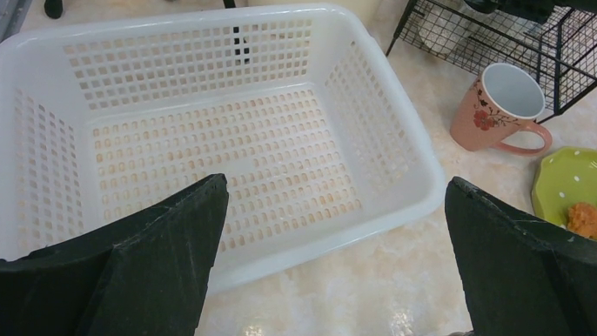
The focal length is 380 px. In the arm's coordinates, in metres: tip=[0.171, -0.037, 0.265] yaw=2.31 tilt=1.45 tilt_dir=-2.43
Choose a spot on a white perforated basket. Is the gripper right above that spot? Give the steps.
White perforated basket: pixel (132, 106)
Going straight down, the gripper lands at: (275, 299)
Gap right in the picture ≈ -0.174 m
Gap up in the picture ≈ 0.186 m
Picture right, in the arm's axes = (cos(yaw), sin(yaw)) = (cos(2.31), sin(2.31)) = (-0.674, 0.739)
Picture up, in the arm's axes = (-sin(yaw), cos(yaw)) = (-0.739, -0.674)
Move = gap right × picture right + gap up × picture up = -0.174 × (-0.674, 0.739) + 0.186 × (-0.739, -0.674) = (-0.020, -0.254) m
Target = tip + move = (0.171, -0.037) + (-0.020, -0.254) = (0.151, -0.291) m
Distance to move = √((-0.020)² + (-0.254)²) = 0.255 m
Lined up (within 0.02 m)? 0.255 ≥ 0.02, so no
